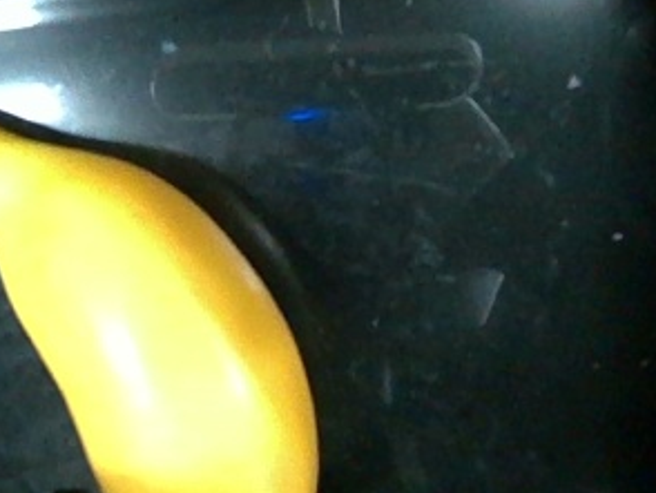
The distance from the camera to the glossy box floor at (518, 275) is 6.5 inches.
The scene depth at the surface at (536, 228) is 6.4 inches.
In the real scene, the surface at (543, 485) and the glossy box floor at (518, 275) are separated by 1.7 inches, point to point.
The distance from the camera to the surface at (543, 485) is 6.8 inches.
Between the surface at (645, 110) and the surface at (166, 342), the one lying at greater depth is the surface at (645, 110).
The surface at (219, 474) lies at roughly 5.1 inches from the camera.
